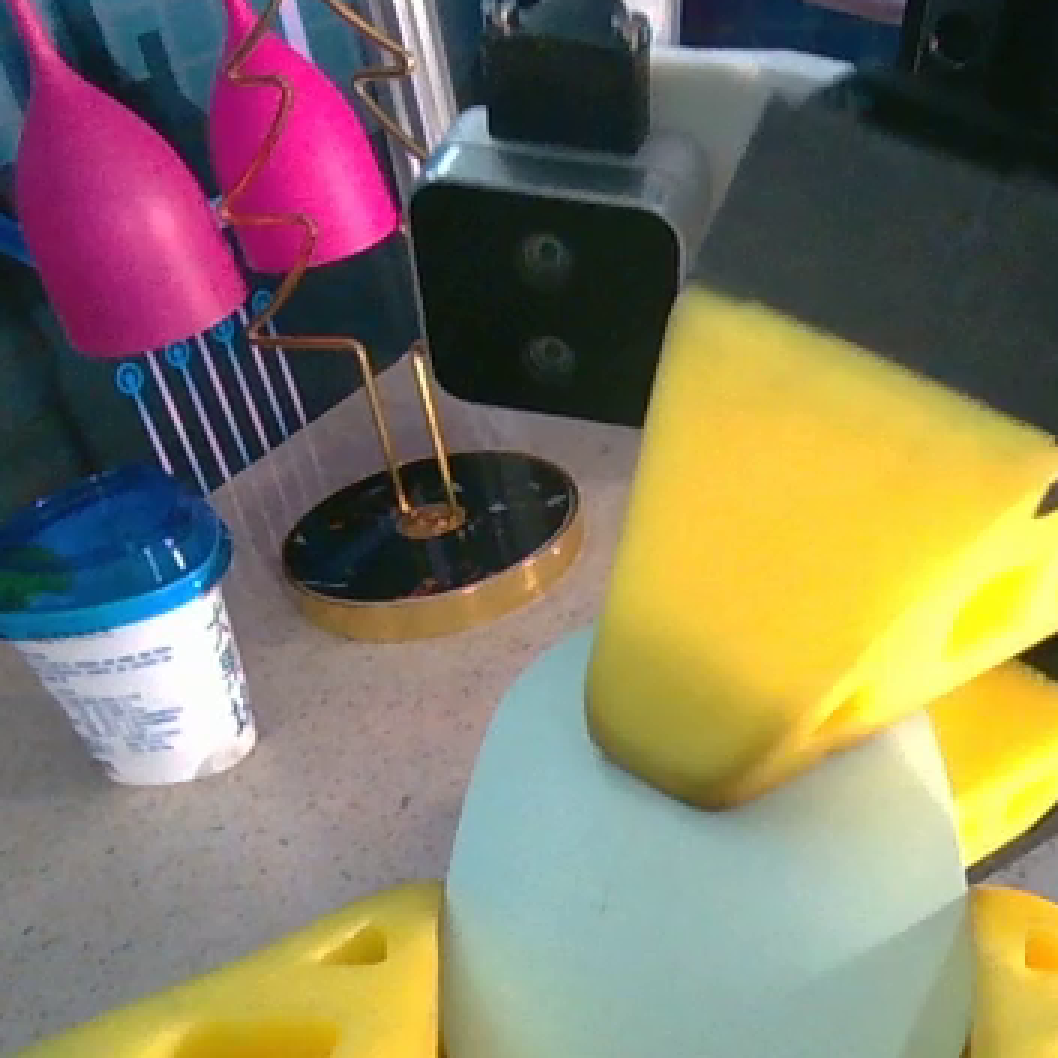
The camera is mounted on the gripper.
Q1. How wide does the cup seen at (100, 579) measure?
A1. 0.091 metres

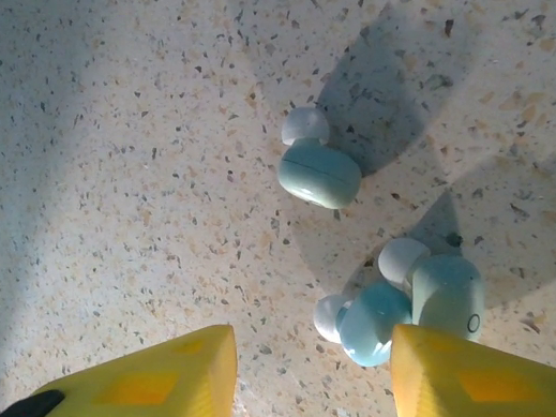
Q2. How wide does the earbud seen at (322, 176) measure?
A2. 0.015 metres

